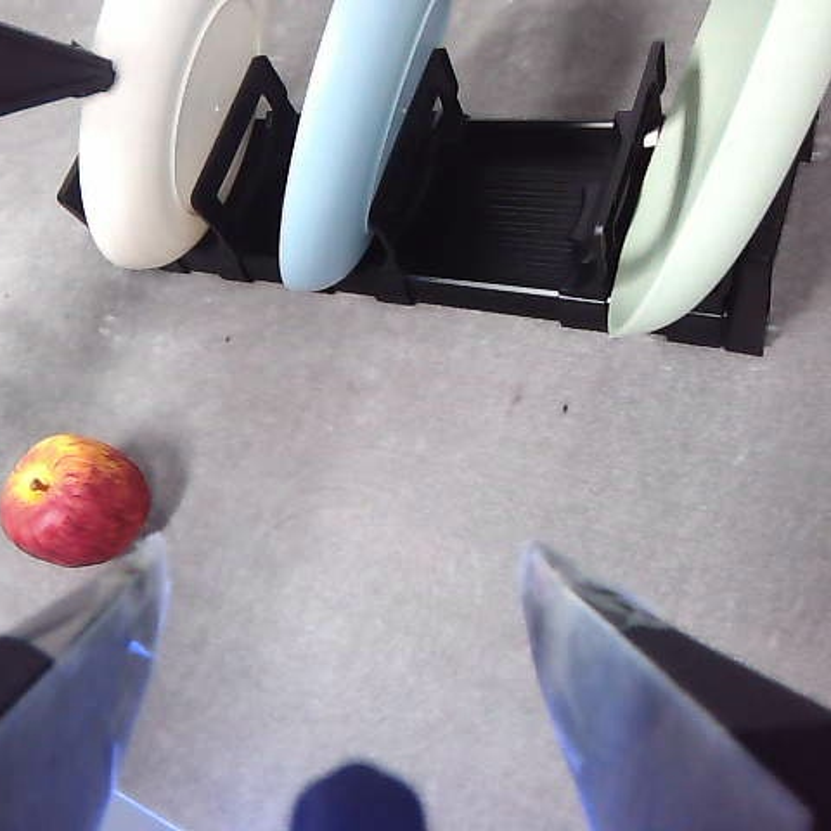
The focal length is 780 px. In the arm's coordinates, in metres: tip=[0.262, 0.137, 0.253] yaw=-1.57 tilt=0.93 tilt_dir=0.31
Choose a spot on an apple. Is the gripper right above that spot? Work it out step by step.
Apple: pixel (77, 497)
Spot straight below the gripper: (555, 731)
Error right in the picture: about -0.228 m
Error up in the picture: about 0.117 m
Picture right, in the arm's axes = (cos(yaw), sin(yaw)) = (cos(-1.57), sin(-1.57)) = (0.001, -1.000)
Picture up, in the arm's axes = (-sin(yaw), cos(yaw)) = (1.000, 0.001)
Move = error right * picture right + error up * picture up = -0.228 * (0.001, -1.000) + 0.117 * (1.000, 0.001) = (0.117, 0.228) m
New position = tip + move = (0.262, 0.137) + (0.117, 0.228) = (0.379, 0.365) m
Length of the move = sqrt(0.117^2 + 0.228^2) = 0.256 m
Lined up (within 0.02 m)? 0.256 >= 0.02, so no
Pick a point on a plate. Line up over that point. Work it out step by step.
Plate: pixel (376, 44)
Spot straight below the gripper: (555, 731)
Error right in the picture: about -0.013 m
Error up in the picture: about 0.216 m
Picture right, in the arm's axes = (cos(yaw), sin(yaw)) = (cos(-1.57), sin(-1.57)) = (0.001, -1.000)
Picture up, in the arm's axes = (-sin(yaw), cos(yaw)) = (1.000, 0.001)
Move = error right * picture right + error up * picture up = -0.013 * (0.001, -1.000) + 0.216 * (1.000, 0.001) = (0.216, 0.013) m
New position = tip + move = (0.262, 0.137) + (0.216, 0.013) = (0.478, 0.150) m
Length of the move = sqrt(0.216^2 + 0.013^2) = 0.216 m
Lined up already (within 0.02 m)? 0.216 >= 0.02, so no
